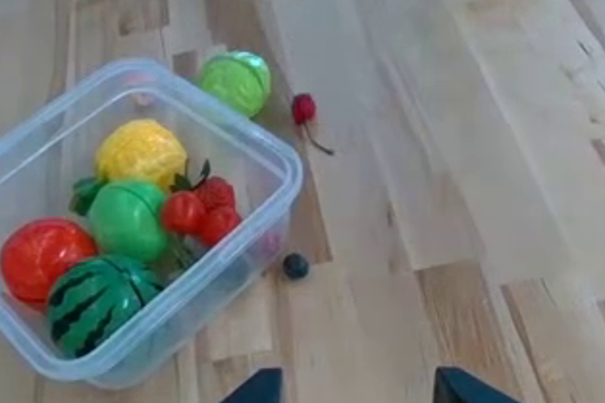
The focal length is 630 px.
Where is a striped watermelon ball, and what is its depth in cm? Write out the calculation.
Position in the image: (108, 286)
Opposite edges: (52, 334), (137, 262)
Apparent size = sqrt((137 - 52)^2 + (334 - 262)^2) = 111 px
Physical size ≈ 5.8 cm
Distance = focal length * physical size / apparent size = 630 * 5.8 / 111 = 32.9 cm
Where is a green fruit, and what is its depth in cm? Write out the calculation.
Position in the image: (232, 80)
Opposite edges: (210, 61), (268, 95)
Apparent size = sqrt((268 - 210)^2 + (95 - 61)^2) = 67 px
Physical size ≈ 4.8 cm
Distance = focal length * physical size / apparent size = 630 * 4.8 / 67 = 45.1 cm
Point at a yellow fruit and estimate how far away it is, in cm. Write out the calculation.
Position in the image: (143, 153)
Opposite edges: (100, 145), (186, 159)
Apparent size = sqrt((186 - 100)^2 + (159 - 145)^2) = 87 px
Physical size ≈ 5.6 cm
Distance = focal length * physical size / apparent size = 630 * 5.6 / 87 = 40.6 cm
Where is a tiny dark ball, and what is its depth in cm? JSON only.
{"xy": [297, 267], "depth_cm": 37.9}
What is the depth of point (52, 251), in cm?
35.0
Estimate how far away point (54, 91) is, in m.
0.51
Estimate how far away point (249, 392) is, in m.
0.10
